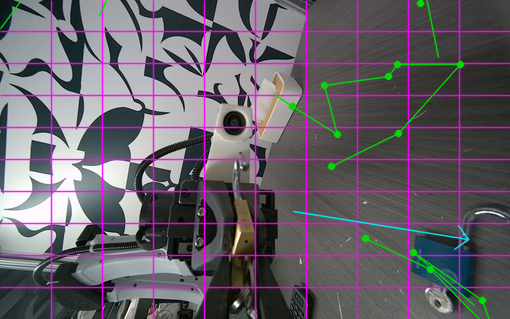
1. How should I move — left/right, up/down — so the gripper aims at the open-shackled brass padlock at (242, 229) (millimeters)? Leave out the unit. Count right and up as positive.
[1, 25]
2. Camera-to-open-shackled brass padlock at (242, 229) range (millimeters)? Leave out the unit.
82
